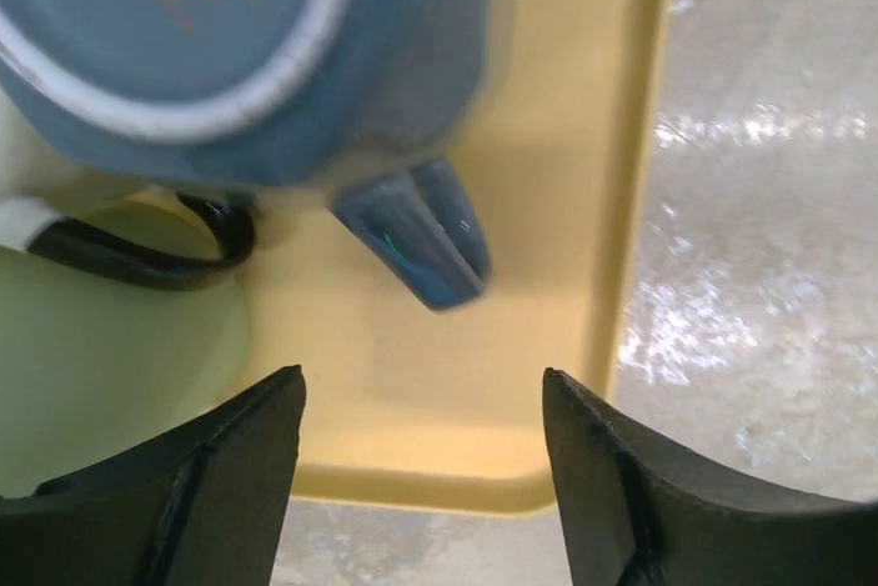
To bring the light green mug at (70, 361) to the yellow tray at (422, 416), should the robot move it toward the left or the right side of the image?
Right
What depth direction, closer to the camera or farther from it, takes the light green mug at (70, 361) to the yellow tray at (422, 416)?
Farther
